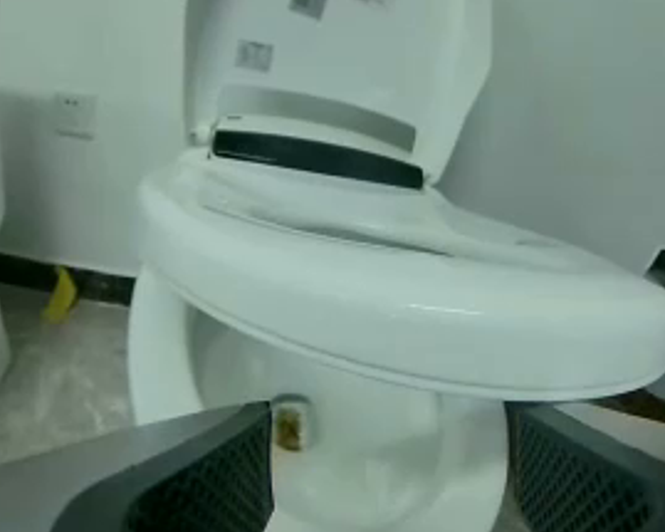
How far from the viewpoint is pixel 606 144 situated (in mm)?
725

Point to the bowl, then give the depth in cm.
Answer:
(307, 414), 57.1 cm

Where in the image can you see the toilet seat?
(419, 298)

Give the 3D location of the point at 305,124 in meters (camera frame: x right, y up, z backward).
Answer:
(-0.043, 0.205, -0.523)

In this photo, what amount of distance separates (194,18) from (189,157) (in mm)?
176

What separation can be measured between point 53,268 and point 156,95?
49.1 centimetres

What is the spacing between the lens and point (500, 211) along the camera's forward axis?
80.0 cm

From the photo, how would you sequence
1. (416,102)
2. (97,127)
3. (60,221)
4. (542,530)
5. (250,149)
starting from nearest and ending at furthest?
(542,530) < (250,149) < (416,102) < (97,127) < (60,221)

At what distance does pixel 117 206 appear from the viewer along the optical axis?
0.727 meters

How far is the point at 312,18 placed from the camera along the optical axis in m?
0.466

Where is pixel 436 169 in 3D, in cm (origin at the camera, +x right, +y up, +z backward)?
(16.2, 15.1, -55.4)

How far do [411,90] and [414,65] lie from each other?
0.040 meters

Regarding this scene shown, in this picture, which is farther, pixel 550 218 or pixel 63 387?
pixel 550 218

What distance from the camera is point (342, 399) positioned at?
0.528m

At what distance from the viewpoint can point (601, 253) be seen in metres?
0.918

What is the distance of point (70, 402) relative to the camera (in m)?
0.638

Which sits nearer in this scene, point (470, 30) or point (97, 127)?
point (470, 30)

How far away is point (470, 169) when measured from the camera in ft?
2.406

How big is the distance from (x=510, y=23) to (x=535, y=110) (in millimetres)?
194
